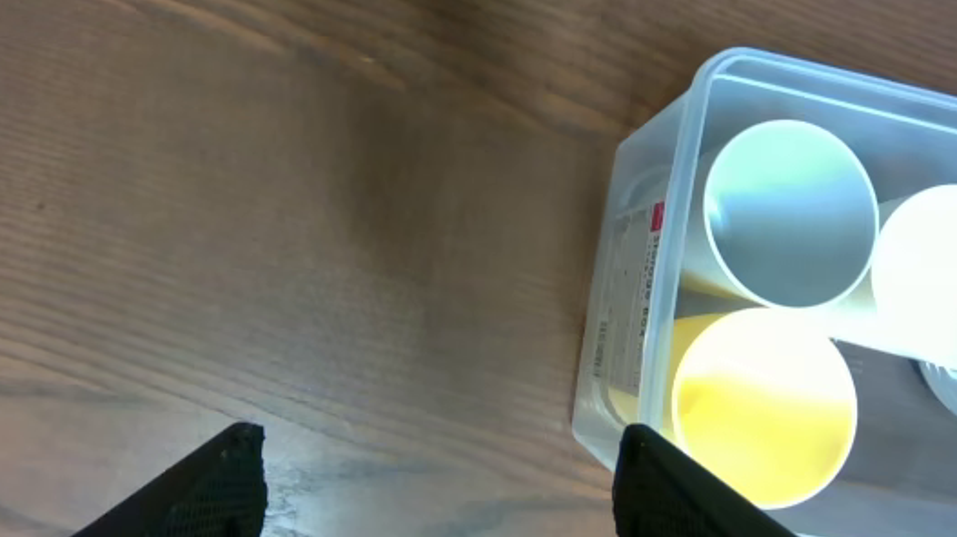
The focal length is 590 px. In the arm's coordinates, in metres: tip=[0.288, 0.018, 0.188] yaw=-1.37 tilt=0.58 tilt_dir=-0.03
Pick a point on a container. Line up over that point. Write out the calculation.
Container: at (908, 516)
Where the gripper would land: (365, 359)
Offset right in the picture ~ 0.300 m
Offset up in the picture ~ -0.086 m
Picture right, in the arm's axes = (cos(yaw), sin(yaw)) = (cos(-1.37), sin(-1.37)) = (0.199, -0.980)
Picture up, in the arm's axes = (-sin(yaw), cos(yaw)) = (0.980, 0.199)
Move = offset right * picture right + offset up * picture up = 0.300 * (0.199, -0.980) + (-0.086) * (0.980, 0.199) = (-0.025, -0.311) m
Goal = tip + move = (0.288, 0.018) + (-0.025, -0.311) = (0.263, -0.293) m
Distance to move = sqrt((-0.025)**2 + (-0.311)**2) = 0.312 m
Lined up to begin with (within 0.02 m)? 0.312 >= 0.02, so no
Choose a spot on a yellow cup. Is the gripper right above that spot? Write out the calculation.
Yellow cup: at (763, 401)
Where the gripper would land: (365, 359)
Offset right in the picture ~ 0.161 m
Offset up in the picture ~ -0.012 m
Picture right, in the arm's axes = (cos(yaw), sin(yaw)) = (cos(-1.37), sin(-1.37)) = (0.199, -0.980)
Picture up, in the arm's axes = (-sin(yaw), cos(yaw)) = (0.980, 0.199)
Move = offset right * picture right + offset up * picture up = 0.161 * (0.199, -0.980) + (-0.012) * (0.980, 0.199) = (0.020, -0.160) m
Goal = tip + move = (0.288, 0.018) + (0.020, -0.160) = (0.308, -0.142) m
Distance to move = sqrt(0.020**2 + (-0.160)**2) = 0.161 m
Lined up (within 0.02 m)? 0.161 >= 0.02, so no
